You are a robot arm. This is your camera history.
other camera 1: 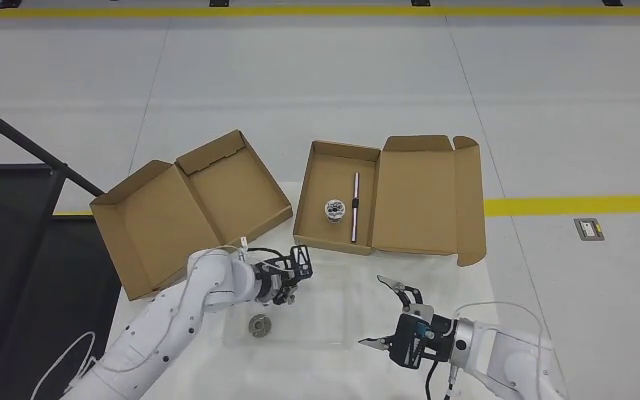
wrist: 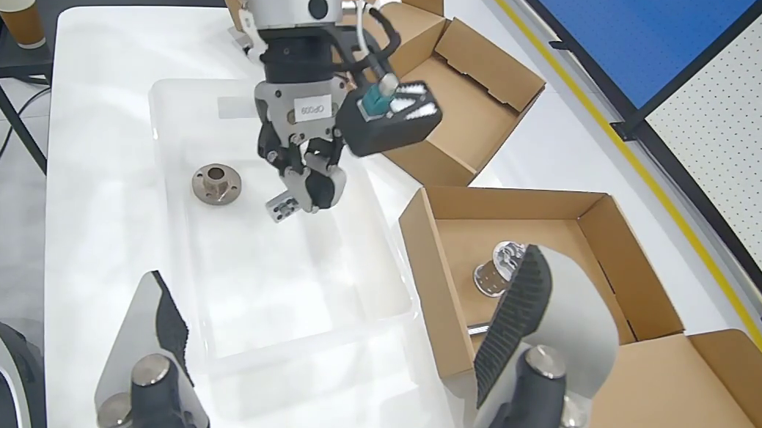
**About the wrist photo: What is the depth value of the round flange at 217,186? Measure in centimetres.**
39 cm

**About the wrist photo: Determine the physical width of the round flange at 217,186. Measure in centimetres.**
5 cm

